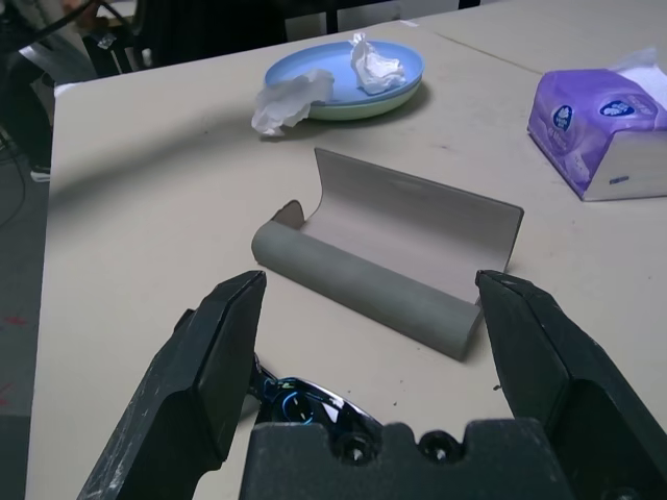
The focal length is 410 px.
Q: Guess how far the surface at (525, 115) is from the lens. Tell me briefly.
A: The distance between the lens and the surface at (525, 115) is 44.5 centimetres.
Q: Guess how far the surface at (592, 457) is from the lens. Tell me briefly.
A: The distance between the lens and the surface at (592, 457) is 7.4 centimetres.
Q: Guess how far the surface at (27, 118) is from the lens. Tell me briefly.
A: The distance between the lens and the surface at (27, 118) is 149.9 centimetres.
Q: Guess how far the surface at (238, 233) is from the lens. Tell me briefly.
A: The distance between the lens and the surface at (238, 233) is 31.5 centimetres.
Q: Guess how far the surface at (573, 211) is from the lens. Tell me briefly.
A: The distance between the lens and the surface at (573, 211) is 31.6 centimetres.
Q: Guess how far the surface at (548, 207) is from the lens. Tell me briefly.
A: The distance between the lens and the surface at (548, 207) is 32.2 centimetres.
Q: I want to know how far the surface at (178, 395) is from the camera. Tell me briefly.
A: The z-distance from the camera to the surface at (178, 395) is 7.6 centimetres.
